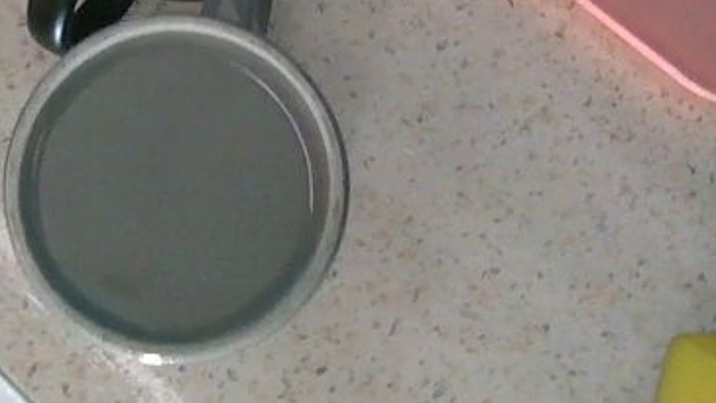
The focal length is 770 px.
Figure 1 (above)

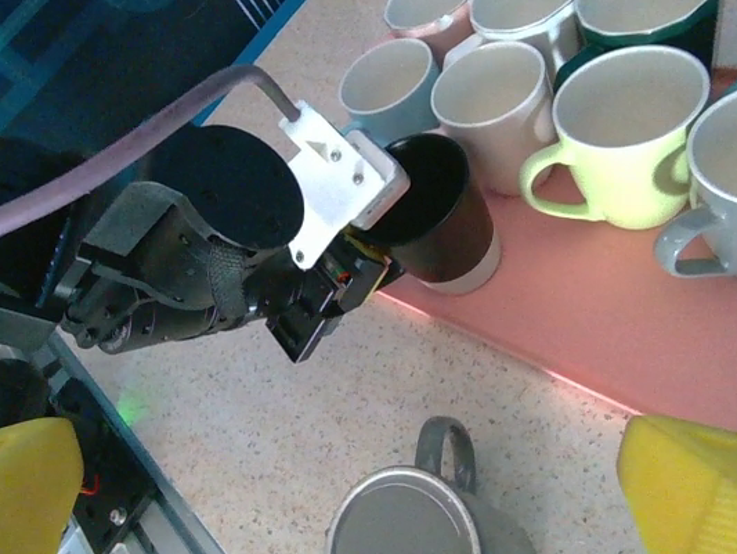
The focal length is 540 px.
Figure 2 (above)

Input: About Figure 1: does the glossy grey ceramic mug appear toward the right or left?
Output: Left
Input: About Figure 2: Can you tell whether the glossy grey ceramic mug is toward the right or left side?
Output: Right
